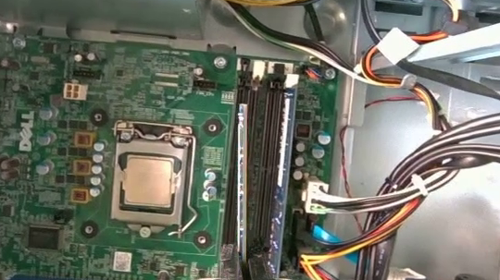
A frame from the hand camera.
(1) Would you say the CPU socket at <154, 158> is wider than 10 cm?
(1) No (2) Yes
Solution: 1
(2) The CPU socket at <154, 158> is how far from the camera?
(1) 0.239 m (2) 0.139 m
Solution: 1
